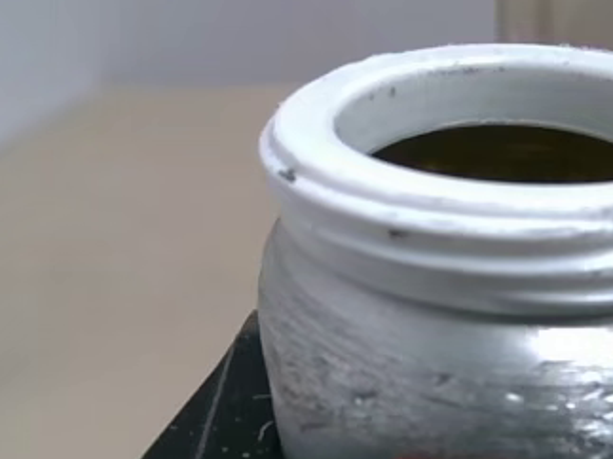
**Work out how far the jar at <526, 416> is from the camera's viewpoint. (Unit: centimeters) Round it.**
5

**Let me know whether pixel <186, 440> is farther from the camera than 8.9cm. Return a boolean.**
False

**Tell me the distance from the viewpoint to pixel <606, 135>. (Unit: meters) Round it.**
0.07

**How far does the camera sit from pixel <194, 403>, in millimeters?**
72

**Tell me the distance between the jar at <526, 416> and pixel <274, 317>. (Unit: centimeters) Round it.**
2

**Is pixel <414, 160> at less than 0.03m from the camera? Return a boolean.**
False

